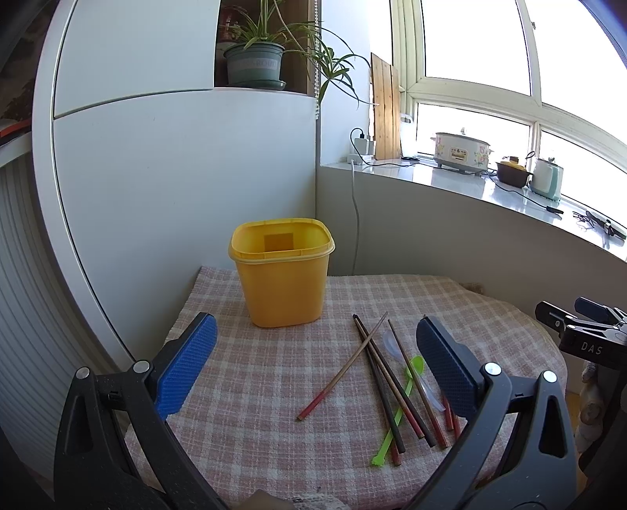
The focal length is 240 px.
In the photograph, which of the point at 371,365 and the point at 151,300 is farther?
the point at 151,300

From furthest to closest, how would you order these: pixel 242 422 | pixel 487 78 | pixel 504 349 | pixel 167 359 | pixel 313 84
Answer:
pixel 487 78 → pixel 313 84 → pixel 504 349 → pixel 242 422 → pixel 167 359

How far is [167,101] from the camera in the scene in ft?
0.99

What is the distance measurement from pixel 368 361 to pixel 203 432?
239 millimetres

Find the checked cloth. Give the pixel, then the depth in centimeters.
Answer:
[274, 376], 28.4 centimeters

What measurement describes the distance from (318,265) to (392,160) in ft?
2.52

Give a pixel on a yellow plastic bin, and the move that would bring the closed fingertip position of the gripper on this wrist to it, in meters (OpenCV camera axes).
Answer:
(283,272), offset (-0.040, -0.004, 0.178)

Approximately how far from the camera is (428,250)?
542 millimetres

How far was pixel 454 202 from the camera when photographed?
46.5cm

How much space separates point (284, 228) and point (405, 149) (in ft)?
3.10

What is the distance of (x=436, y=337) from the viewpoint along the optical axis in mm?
83

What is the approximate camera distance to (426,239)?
1.761 feet

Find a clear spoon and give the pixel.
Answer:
[392,343]

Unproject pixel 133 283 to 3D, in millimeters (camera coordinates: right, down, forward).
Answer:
(-341, 67, 355)

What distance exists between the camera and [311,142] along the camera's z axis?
24.42 inches

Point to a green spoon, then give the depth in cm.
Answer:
(399, 408), 23.1 cm

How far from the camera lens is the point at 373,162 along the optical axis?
809mm

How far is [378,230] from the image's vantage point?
24.15 inches

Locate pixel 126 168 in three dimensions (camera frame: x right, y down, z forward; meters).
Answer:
(-0.309, -0.131, 0.290)

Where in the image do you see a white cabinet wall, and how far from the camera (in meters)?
(187, 176), 0.392 meters

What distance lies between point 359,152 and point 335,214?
24.1 centimetres

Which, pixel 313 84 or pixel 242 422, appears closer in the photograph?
pixel 242 422
